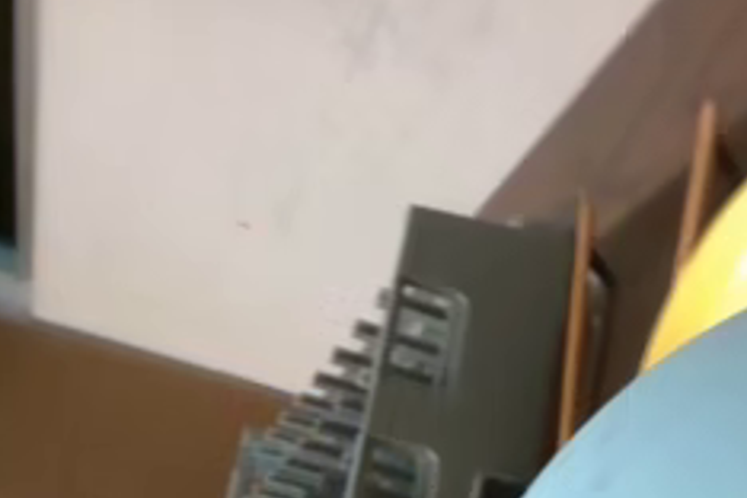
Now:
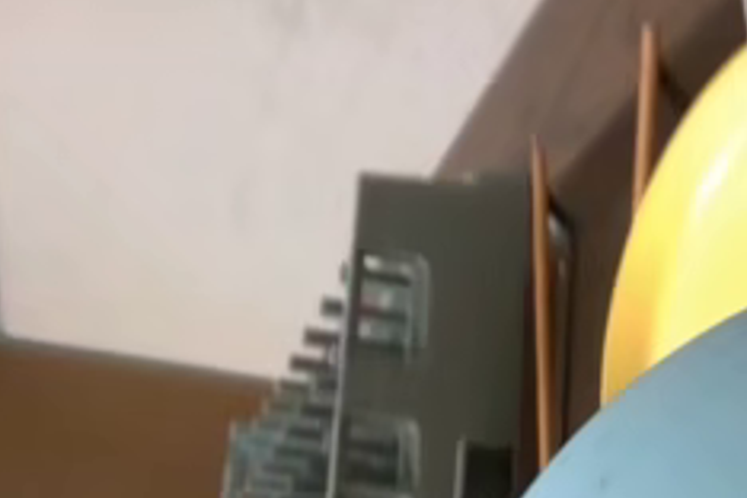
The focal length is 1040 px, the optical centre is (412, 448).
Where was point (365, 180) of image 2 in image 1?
[415, 213]
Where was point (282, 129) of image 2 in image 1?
[336, 151]
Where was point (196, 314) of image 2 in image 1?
[223, 319]
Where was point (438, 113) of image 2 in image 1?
[491, 155]
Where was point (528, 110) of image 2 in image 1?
[579, 164]
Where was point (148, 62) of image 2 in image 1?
[216, 71]
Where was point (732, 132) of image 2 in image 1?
out of view
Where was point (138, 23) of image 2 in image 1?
[213, 34]
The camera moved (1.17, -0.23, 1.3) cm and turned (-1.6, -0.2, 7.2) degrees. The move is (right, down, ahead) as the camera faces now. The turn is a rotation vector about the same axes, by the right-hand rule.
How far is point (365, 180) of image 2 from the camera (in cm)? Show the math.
Match in image 1: (415, 213)
Lens distortion: small
With the camera's turn undone = (415, 213) rotated by (1.6, 0.2, -7.2) degrees = (387, 184)
Disparity in x = 387 - 365 = 22 px
Pixels from centre = 387 - 412 = -25 px
Depth = (focal length · move right - pixels from centre · move ahead) / disparity = (1040 · 1.17 - (-25) · 1.3) / 22 = (1216.8 - (-32.5)) / 22 = 1249.3 / 22 = 56.8 cm
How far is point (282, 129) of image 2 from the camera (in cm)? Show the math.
Match in image 1: (336, 151)
Lens distortion: small
With the camera's turn undone = (336, 151) rotated by (1.6, 0.2, -7.2) degrees = (300, 131)
Disparity in x = 300 - 282 = 18 px
Pixels from centre = 300 - 412 = -112 px
Depth = (focal length · move right - pixels from centre · move ahead) / disparity = (1040 · 1.17 - (-112) · 1.3) / 18 = (1216.8 - (-145.6)) / 18 = 1362.4 / 18 = 75.7 cm
